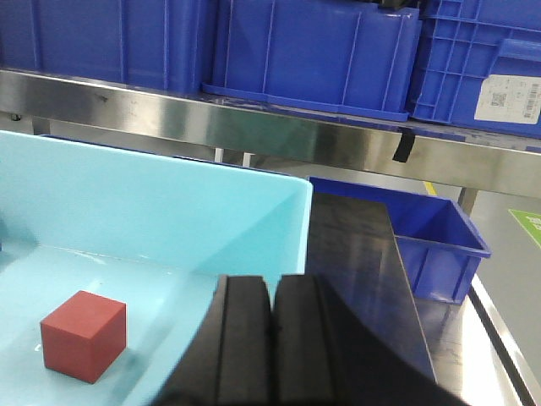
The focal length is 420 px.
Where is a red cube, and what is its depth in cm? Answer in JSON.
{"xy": [84, 336], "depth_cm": 23.5}
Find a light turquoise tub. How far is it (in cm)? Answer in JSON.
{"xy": [253, 212], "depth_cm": 33.9}
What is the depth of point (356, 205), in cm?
56.8
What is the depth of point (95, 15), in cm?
60.4
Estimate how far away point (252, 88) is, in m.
0.717
